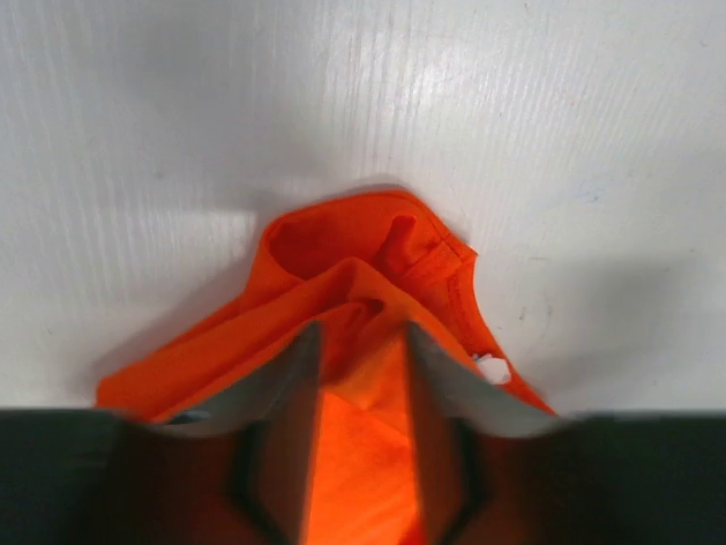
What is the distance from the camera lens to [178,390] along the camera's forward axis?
0.582 feet

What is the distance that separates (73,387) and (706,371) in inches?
15.28

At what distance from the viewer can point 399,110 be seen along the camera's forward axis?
0.551 feet

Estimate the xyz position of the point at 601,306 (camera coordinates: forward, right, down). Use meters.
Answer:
(0.251, 0.133, 0.019)

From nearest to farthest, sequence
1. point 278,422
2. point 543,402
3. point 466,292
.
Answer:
point 278,422
point 466,292
point 543,402

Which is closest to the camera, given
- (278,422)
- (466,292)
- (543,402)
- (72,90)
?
(278,422)

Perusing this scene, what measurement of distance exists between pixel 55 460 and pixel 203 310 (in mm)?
170

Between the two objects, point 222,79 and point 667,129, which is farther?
point 667,129

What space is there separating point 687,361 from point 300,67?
31.0 cm

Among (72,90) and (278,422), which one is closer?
(278,422)

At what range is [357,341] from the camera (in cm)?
16.8

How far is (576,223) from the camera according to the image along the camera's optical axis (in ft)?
0.706

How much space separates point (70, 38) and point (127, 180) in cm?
4.5

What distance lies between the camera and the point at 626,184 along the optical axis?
0.686ft

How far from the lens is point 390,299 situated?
17.0 cm

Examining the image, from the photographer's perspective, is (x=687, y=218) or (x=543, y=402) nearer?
(x=687, y=218)

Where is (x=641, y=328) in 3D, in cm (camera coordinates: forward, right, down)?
(26.9, 16.7, 3.4)

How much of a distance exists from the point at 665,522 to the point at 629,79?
0.199m

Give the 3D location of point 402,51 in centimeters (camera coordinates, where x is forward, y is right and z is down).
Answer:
(15.7, 1.3, -7.6)

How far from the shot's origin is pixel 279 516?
0.279ft

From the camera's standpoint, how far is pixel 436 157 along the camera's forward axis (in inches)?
7.13

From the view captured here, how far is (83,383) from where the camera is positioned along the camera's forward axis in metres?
0.202

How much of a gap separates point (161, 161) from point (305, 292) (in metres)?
0.069
